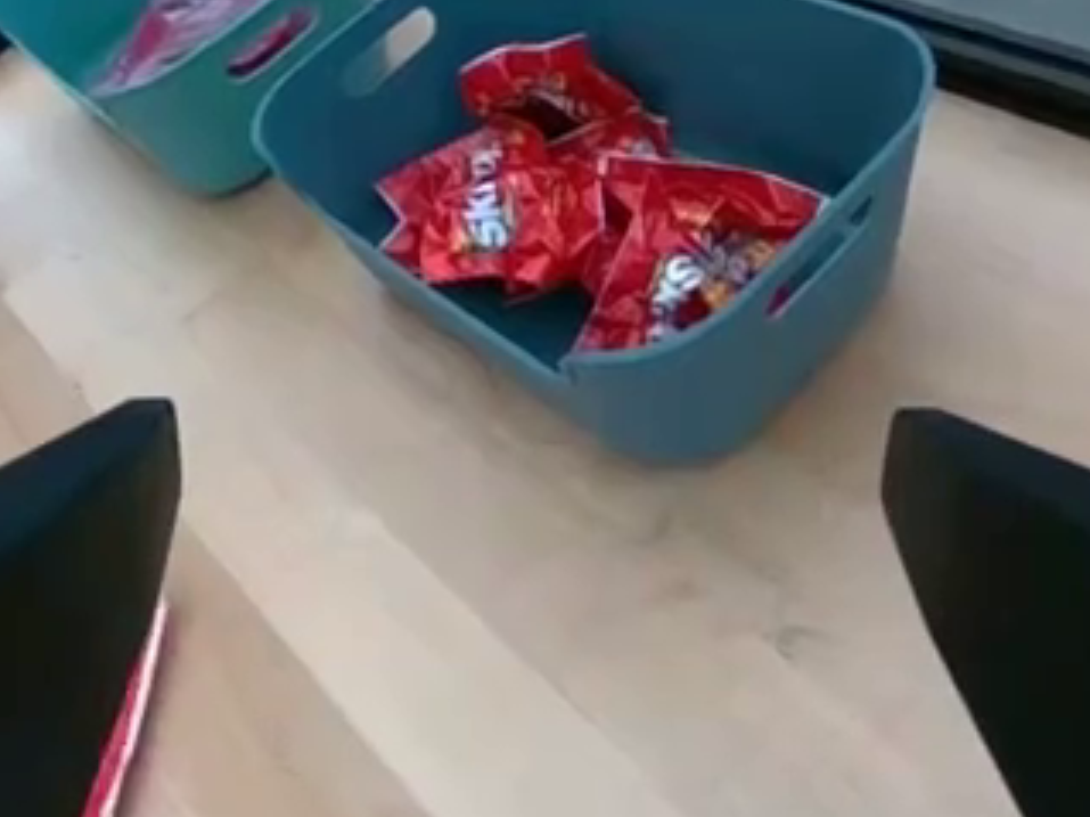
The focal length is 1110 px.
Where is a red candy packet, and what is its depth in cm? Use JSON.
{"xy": [538, 83], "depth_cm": 41.2}
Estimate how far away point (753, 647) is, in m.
0.29
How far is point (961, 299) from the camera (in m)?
0.34
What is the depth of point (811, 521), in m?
0.31
